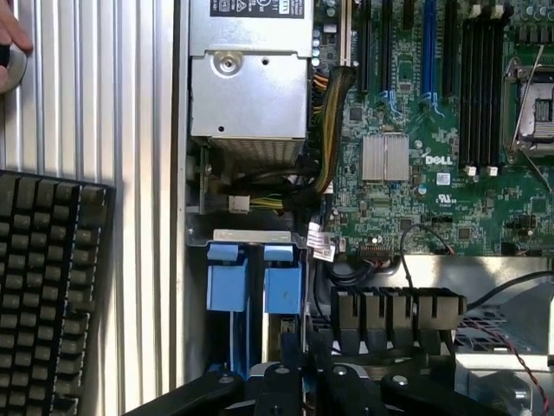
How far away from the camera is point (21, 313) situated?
0.319m

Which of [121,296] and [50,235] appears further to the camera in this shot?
[121,296]

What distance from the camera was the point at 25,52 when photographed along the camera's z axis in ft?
1.115

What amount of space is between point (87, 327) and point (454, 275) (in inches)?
14.38

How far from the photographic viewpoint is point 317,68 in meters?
0.318

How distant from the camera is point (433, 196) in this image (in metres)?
0.326

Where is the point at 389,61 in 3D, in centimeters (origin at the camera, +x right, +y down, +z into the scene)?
(10.4, -13.9, 31.3)

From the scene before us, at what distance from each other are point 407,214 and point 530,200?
12.1 centimetres

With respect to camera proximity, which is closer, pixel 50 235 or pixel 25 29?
pixel 50 235

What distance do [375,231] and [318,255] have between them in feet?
0.280

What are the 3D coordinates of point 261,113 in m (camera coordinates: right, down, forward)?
(-0.008, -0.052, 0.181)

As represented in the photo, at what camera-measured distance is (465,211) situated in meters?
0.326

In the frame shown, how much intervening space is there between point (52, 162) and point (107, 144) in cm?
6.0

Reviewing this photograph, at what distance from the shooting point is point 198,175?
212 millimetres

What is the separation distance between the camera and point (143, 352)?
358 millimetres

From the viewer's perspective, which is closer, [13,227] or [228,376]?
[228,376]

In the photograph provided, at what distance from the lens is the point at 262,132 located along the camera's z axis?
0.594ft

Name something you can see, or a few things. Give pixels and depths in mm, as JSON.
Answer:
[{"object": "keyboard", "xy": [48, 287], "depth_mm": 313}, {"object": "white plug", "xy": [238, 204], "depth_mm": 244}]
